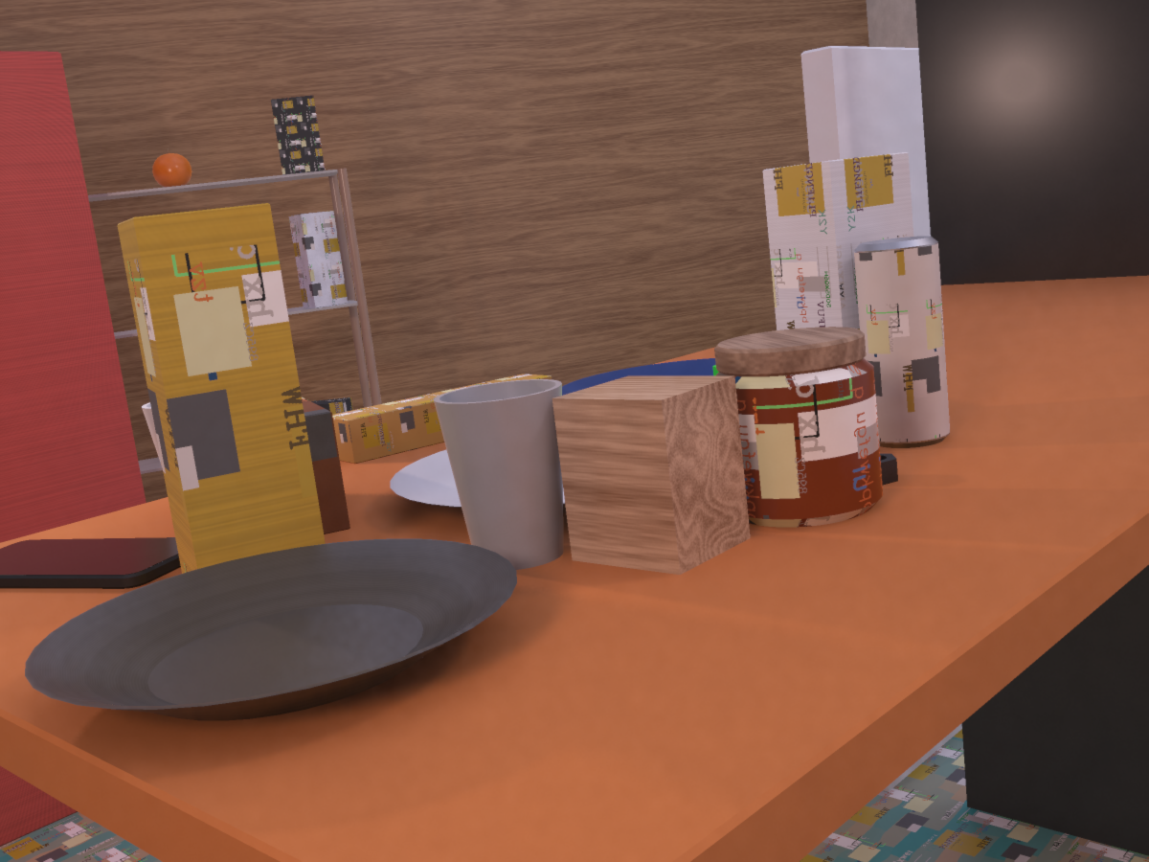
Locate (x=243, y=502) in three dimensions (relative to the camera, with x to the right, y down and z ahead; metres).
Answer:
(-0.171, 0.037, 0.620)

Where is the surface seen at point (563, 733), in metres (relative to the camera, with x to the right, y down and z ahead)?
(-0.004, 0.106, 0.418)

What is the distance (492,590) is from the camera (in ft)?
1.72

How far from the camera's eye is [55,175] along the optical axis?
226.8 centimetres

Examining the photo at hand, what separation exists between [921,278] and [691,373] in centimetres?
41.9

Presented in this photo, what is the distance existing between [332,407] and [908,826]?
1527mm

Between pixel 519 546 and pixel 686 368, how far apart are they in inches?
23.17

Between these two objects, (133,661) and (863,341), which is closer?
(133,661)

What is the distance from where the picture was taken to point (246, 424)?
61.6 centimetres

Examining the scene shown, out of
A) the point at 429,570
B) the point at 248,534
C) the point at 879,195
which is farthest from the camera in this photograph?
the point at 879,195

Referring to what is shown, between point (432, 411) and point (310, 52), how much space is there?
2930mm

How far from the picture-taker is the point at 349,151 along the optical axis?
3689mm

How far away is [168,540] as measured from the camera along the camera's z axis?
73.9cm

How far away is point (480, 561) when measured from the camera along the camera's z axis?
566 millimetres

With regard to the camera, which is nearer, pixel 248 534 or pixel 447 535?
pixel 248 534

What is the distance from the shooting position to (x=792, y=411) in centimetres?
61.6

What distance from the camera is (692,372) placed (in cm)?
116.3
